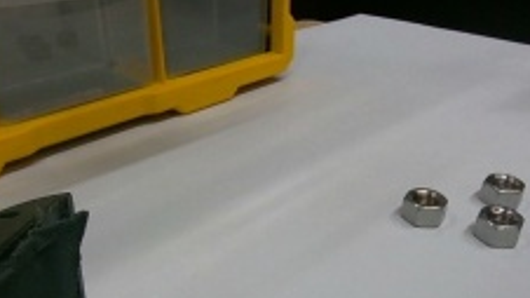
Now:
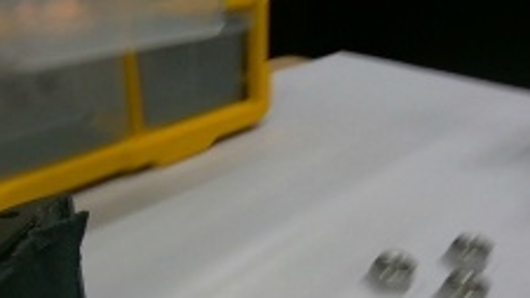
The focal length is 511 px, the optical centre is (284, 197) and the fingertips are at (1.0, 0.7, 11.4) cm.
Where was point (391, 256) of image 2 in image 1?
[420, 194]
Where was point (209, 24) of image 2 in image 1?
out of view
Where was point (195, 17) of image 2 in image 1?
out of view
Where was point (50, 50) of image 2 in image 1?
out of view
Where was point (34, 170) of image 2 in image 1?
[57, 111]
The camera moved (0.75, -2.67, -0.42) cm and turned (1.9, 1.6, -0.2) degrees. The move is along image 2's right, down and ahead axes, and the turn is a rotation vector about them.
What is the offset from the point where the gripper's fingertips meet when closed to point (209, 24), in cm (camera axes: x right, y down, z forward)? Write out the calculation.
Same point in image 1: out of view, so can't triangulate
Depth by eye ≈ 27.3 cm
Right of the camera = (x - centre x) * depth / focal length = (209 - 284) * 27.3 / 511 = -4.0 cm
Down from the camera = (y - centre y) * depth / focal length = (24 - 197) * 27.3 / 511 = -9.2 cm
Offset = (right, down, depth) - fingertips = (-4.0, -9.2, 27.3) - (1.0, 0.7, 11.4) = (-5.0, -9.9, 15.9) cm
Between the fingers? no
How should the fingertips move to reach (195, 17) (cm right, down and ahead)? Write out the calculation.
Same point in image 1: out of view, so can't triangulate
Depth by eye ≈ 26.5 cm
Right of the camera = (x - centre x) * depth / focal length = (195 - 284) * 26.5 / 511 = -4.6 cm
Down from the camera = (y - centre y) * depth / focal length = (17 - 197) * 26.5 / 511 = -9.3 cm
Offset = (right, down, depth) - fingertips = (-4.6, -9.3, 26.5) - (1.0, 0.7, 11.4) = (-5.6, -10.0, 15.1) cm
Between the fingers? no
